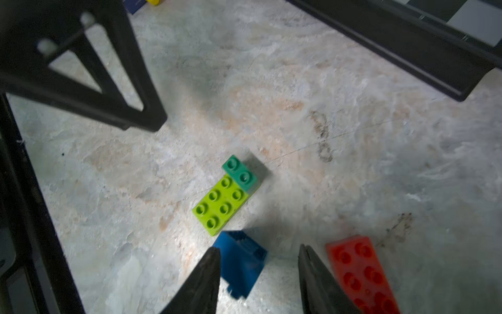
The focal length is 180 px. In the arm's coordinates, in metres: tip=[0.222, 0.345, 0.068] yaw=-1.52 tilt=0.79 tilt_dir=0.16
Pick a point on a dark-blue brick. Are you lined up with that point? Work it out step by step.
Dark-blue brick: pixel (240, 261)
Where the gripper would land if it went straight down: (263, 241)
Gap right in the image ≈ -0.012 m
Gap up in the image ≈ -0.007 m
Image right, in the arm's axes = (cos(yaw), sin(yaw)) = (cos(-1.52), sin(-1.52)) = (0.051, -0.999)
Image up, in the arm's axes = (-sin(yaw), cos(yaw)) = (0.999, 0.051)
Move = gap right × image right + gap up × image up = -0.012 × (0.051, -0.999) + (-0.007) × (0.999, 0.051) = (-0.008, 0.012) m
Goal = tip + move = (0.222, 0.345) + (-0.008, 0.012) = (0.214, 0.357) m
Length of the move = √((-0.008)² + 0.012²) = 0.014 m
Lined up (within 0.02 m)? 0.014 < 0.02, so yes
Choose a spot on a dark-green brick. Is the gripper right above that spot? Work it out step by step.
Dark-green brick: pixel (240, 171)
Where the gripper would land if it went straight down: (263, 241)
Gap right in the image ≈ -0.017 m
Gap up in the image ≈ 0.053 m
Image right, in the arm's axes = (cos(yaw), sin(yaw)) = (cos(-1.52), sin(-1.52)) = (0.051, -0.999)
Image up, in the arm's axes = (-sin(yaw), cos(yaw)) = (0.999, 0.051)
Move = gap right × image right + gap up × image up = -0.017 × (0.051, -0.999) + 0.053 × (0.999, 0.051) = (0.052, 0.020) m
Goal = tip + move = (0.222, 0.345) + (0.052, 0.020) = (0.274, 0.365) m
Length of the move = √(0.052² + 0.020²) = 0.056 m
Lined up (within 0.02 m)? 0.056 ≥ 0.02, so no
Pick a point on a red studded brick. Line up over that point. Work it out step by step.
Red studded brick: pixel (358, 268)
Where the gripper would land if it went straight down: (263, 241)
Gap right in the image ≈ 0.070 m
Gap up in the image ≈ -0.015 m
Image right, in the arm's axes = (cos(yaw), sin(yaw)) = (cos(-1.52), sin(-1.52)) = (0.051, -0.999)
Image up, in the arm's axes = (-sin(yaw), cos(yaw)) = (0.999, 0.051)
Move = gap right × image right + gap up × image up = 0.070 × (0.051, -0.999) + (-0.015) × (0.999, 0.051) = (-0.011, -0.071) m
Goal = tip + move = (0.222, 0.345) + (-0.011, -0.071) = (0.211, 0.274) m
Length of the move = √((-0.011)² + (-0.071)²) = 0.072 m
Lined up already (within 0.02 m)? 0.072 ≥ 0.02, so no
